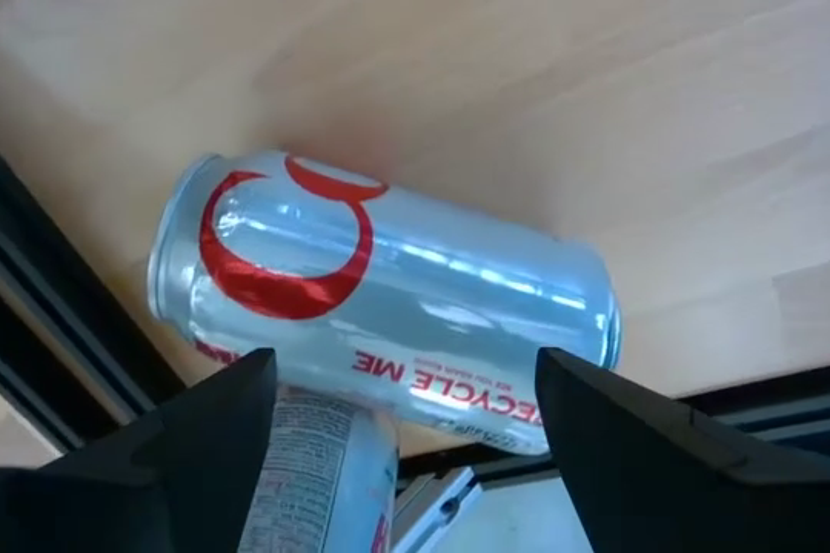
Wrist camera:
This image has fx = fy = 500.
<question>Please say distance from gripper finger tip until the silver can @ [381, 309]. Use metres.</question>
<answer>0.025 m.</answer>
